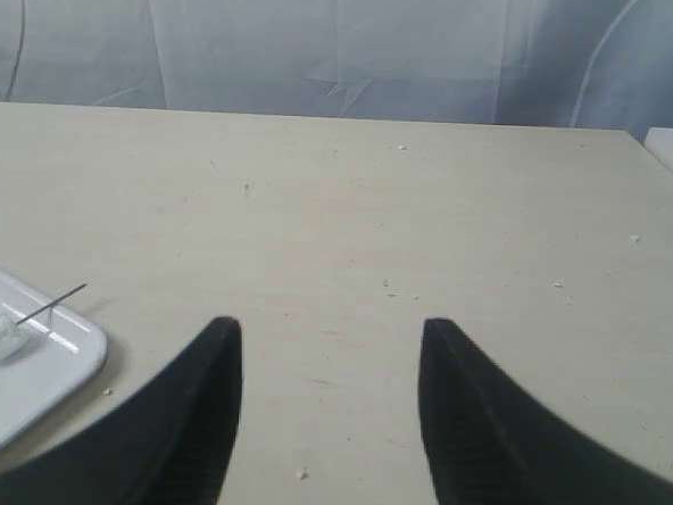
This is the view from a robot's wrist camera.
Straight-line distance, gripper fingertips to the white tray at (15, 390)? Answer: Looks like 11.1 in.
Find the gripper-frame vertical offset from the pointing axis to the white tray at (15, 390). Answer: Move 5.4 in down.
